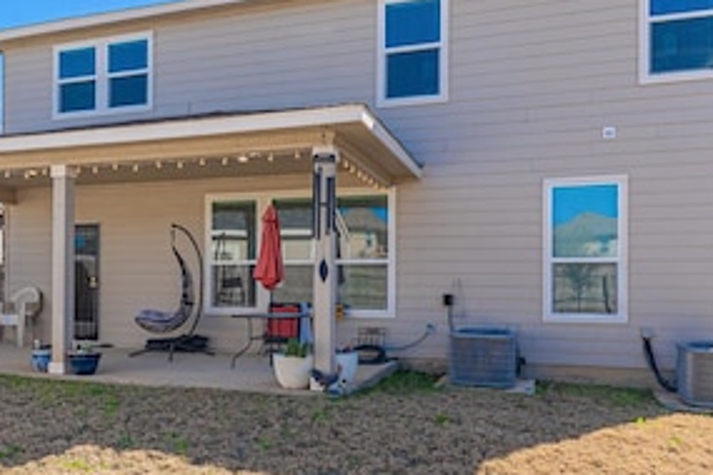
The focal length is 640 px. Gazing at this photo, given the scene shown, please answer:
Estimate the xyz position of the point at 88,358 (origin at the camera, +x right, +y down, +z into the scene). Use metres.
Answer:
(-3.25, 1.47, 7.52)

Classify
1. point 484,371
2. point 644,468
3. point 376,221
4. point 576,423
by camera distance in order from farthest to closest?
1. point 376,221
2. point 484,371
3. point 576,423
4. point 644,468

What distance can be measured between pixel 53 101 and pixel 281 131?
5840mm

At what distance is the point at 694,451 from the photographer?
5.20 m

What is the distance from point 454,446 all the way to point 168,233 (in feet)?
20.8

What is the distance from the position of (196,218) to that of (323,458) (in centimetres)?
588

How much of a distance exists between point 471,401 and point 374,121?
3.07 meters

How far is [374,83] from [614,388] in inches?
199

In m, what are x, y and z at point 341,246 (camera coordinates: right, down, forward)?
(-0.24, 0.14, 9.10)

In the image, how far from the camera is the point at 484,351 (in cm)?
742

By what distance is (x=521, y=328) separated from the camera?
8.27 meters

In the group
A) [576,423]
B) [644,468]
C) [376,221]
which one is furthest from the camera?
[376,221]

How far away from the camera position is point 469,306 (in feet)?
27.7

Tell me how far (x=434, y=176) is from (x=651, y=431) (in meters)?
4.22

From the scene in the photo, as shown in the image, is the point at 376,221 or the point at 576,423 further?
the point at 376,221

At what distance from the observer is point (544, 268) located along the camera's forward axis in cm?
825

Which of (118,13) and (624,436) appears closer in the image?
(624,436)

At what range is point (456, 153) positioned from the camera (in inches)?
341

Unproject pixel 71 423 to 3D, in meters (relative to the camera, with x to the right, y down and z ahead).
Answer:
(-2.55, 1.67, 5.51)

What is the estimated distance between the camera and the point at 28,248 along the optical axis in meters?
10.7

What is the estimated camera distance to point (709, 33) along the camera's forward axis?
26.1 ft

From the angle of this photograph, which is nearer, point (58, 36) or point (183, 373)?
point (183, 373)

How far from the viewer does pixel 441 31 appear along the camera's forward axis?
887 cm
